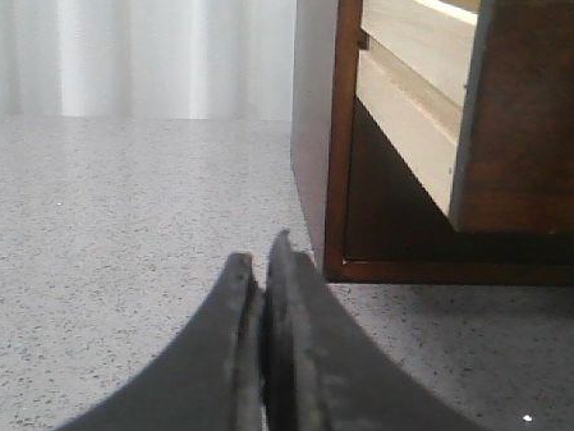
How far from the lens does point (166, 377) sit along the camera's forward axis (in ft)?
0.236

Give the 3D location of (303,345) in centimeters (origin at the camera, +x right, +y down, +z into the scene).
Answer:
(0.2, 1.6, 8.0)

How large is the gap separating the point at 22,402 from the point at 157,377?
231mm

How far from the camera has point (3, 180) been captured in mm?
538

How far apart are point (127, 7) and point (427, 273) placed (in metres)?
0.519

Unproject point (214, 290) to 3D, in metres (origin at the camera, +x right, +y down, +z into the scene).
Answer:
(-0.012, 0.012, 0.101)

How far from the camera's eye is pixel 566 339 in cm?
33.7

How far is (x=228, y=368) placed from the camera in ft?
0.242

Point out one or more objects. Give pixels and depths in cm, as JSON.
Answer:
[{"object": "cabinet", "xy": [321, 94], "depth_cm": 38.4}]

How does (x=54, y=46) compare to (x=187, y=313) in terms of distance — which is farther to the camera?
(x=54, y=46)

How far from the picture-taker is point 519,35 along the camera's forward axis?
0.166 metres

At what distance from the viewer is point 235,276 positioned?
0.107 m

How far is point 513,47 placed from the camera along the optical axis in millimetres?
167

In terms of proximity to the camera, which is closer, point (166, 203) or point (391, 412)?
point (391, 412)

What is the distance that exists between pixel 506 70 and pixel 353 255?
0.218 meters

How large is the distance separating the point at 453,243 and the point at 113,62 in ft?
1.724

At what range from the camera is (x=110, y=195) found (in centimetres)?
51.6

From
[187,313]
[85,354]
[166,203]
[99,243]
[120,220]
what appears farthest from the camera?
[166,203]
